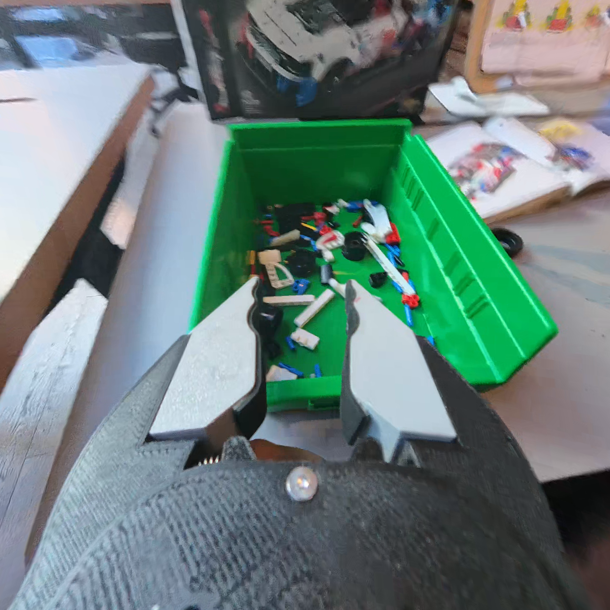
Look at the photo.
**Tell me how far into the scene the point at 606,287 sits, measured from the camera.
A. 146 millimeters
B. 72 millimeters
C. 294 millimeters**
C.

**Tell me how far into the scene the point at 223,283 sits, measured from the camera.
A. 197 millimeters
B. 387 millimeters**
A.

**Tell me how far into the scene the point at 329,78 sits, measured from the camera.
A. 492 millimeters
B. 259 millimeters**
A.

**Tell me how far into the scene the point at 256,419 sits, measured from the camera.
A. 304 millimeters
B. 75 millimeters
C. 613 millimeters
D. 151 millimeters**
B.

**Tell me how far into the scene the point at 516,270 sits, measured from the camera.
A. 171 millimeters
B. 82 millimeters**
A.

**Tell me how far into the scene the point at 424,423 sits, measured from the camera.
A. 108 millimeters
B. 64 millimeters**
B.

